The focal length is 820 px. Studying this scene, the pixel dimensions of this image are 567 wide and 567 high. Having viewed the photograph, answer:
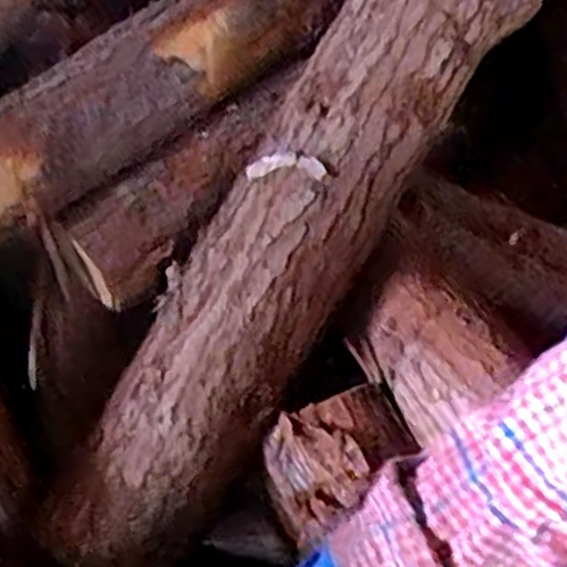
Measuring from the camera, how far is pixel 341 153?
569 mm

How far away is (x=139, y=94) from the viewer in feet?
1.98

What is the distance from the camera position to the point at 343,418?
0.58 m

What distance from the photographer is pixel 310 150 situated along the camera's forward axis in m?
0.57

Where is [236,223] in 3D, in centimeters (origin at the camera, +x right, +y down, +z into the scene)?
(-3.3, -4.2, 57.7)

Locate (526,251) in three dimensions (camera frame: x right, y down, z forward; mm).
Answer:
(245, -32, 840)

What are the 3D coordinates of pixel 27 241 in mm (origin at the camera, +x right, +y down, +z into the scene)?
(-192, -31, 607)

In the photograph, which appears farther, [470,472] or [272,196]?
[272,196]

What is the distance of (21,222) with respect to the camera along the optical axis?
0.59 m

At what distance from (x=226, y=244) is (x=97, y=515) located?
0.667ft

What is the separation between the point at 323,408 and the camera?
1.889 feet

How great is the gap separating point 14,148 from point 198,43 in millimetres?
170

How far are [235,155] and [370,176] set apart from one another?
0.12 metres

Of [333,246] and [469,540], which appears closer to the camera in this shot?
[469,540]

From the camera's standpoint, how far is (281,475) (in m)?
0.58

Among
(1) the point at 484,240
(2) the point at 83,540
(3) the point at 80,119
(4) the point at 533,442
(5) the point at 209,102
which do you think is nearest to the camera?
(4) the point at 533,442

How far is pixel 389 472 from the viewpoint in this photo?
1.315 ft

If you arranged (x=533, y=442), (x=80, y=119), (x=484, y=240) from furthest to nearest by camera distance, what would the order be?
(x=484, y=240)
(x=80, y=119)
(x=533, y=442)

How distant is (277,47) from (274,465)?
34.2 centimetres

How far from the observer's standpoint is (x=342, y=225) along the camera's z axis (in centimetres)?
57.1

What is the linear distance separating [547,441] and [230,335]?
260 millimetres

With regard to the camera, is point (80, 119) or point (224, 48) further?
point (224, 48)

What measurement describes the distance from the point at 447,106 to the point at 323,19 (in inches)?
5.71
